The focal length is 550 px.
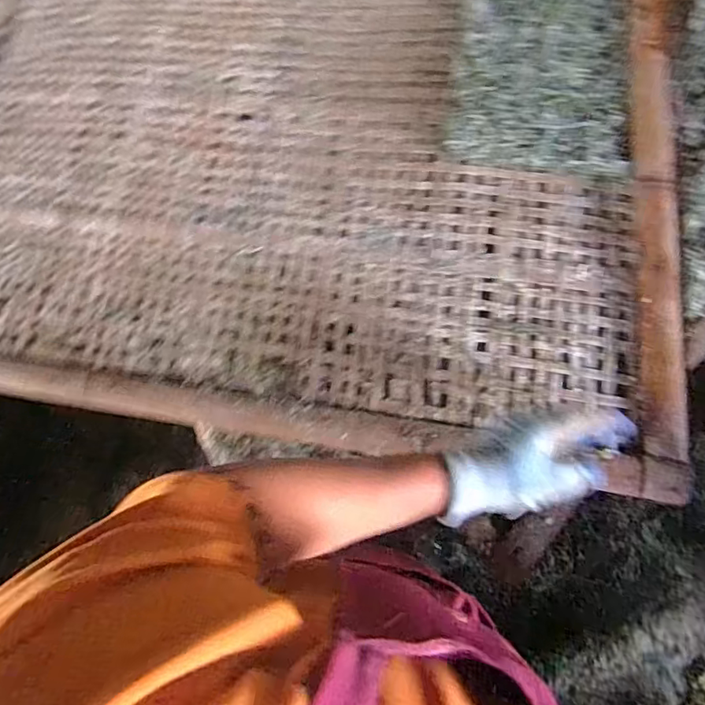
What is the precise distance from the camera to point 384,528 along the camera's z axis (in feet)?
1.38

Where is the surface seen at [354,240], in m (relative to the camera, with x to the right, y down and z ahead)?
(0.004, -0.133, 0.629)

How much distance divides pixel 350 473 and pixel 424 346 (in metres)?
0.22

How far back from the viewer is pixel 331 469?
41.5 centimetres

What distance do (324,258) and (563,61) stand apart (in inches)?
14.67

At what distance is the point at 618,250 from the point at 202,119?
53.6 cm

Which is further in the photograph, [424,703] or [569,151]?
[569,151]

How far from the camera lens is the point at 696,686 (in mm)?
452

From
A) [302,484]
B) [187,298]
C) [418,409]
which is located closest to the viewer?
[302,484]

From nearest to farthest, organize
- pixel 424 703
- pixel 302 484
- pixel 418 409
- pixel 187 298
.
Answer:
pixel 424 703 < pixel 302 484 < pixel 418 409 < pixel 187 298

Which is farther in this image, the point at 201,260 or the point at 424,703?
the point at 201,260

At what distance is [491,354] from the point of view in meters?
0.58

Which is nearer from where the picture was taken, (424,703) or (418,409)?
(424,703)

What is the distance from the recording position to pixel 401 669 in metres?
0.25

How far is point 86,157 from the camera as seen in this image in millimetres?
704

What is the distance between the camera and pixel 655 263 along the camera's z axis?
1.879 feet

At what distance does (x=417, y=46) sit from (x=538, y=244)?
11.91 inches

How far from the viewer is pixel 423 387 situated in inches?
23.24

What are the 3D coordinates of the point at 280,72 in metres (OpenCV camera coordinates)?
(-0.095, -0.371, 0.688)

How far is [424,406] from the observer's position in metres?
0.59

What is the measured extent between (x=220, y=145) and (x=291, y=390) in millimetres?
332

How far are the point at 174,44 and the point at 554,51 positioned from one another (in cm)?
50.9

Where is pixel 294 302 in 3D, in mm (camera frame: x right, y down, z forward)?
(-66, -60, 628)
